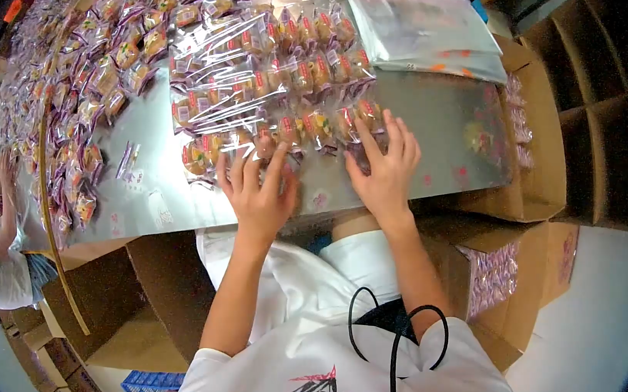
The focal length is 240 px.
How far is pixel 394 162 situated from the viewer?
32.0 centimetres

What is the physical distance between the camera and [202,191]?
39.4 cm

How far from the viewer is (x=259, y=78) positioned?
0.33 m

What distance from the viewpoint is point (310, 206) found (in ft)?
1.33

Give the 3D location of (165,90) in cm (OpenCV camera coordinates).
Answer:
(-29.8, -21.7, 37.5)

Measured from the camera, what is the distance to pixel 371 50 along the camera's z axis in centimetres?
37.9

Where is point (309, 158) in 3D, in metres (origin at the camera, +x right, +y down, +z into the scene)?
(-0.008, -0.063, 0.398)

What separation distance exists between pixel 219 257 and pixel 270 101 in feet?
1.08

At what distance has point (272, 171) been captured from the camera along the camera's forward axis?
30.5 cm

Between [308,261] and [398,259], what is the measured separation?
0.19 metres

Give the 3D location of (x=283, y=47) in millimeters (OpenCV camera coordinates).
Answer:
(-48, -243, 330)

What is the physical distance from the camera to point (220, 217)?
407 mm

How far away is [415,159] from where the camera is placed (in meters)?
0.34

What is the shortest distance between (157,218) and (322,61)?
0.41 meters

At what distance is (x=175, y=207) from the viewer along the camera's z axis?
1.275ft

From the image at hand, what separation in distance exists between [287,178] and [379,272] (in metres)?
0.28

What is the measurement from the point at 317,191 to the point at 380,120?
15.9cm
